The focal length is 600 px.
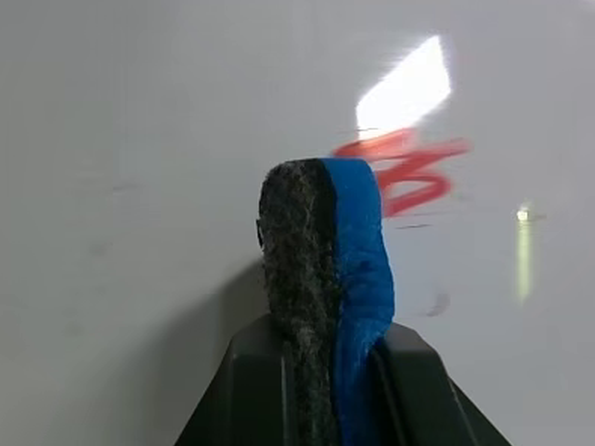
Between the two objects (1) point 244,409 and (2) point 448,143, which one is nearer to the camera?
(1) point 244,409

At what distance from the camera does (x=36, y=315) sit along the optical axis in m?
0.105

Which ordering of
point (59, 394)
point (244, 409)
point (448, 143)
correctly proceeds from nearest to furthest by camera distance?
point (244, 409), point (59, 394), point (448, 143)

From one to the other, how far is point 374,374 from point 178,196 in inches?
2.39

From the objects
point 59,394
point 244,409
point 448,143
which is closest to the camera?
point 244,409

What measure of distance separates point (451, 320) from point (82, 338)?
0.239ft

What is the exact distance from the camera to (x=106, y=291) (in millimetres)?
108

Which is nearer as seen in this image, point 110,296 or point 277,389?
point 277,389

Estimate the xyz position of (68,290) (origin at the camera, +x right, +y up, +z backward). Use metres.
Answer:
(-0.043, -0.012, -0.107)

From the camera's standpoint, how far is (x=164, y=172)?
11.8 centimetres

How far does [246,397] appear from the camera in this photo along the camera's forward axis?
0.067 metres

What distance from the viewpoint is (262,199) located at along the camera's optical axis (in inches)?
4.00

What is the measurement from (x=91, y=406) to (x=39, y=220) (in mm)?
36

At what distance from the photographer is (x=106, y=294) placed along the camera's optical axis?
0.108 m

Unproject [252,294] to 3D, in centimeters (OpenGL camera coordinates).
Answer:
(-0.9, -1.4, -11.4)

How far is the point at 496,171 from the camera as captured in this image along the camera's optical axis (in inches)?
5.35

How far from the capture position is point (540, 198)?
13.7cm

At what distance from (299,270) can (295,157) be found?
0.139 feet

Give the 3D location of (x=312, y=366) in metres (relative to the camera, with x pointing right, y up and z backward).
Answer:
(0.002, -0.019, -0.076)

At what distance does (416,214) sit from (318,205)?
0.143ft

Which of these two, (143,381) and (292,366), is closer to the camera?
(292,366)

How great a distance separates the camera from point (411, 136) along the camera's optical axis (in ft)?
0.437
